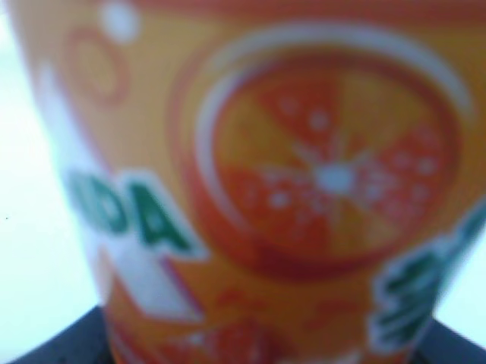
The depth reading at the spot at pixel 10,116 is 318 mm.
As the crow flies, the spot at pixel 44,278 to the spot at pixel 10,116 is 187 mm.
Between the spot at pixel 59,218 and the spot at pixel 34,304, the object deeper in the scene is the spot at pixel 59,218.
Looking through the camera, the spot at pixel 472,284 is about 187 mm away.
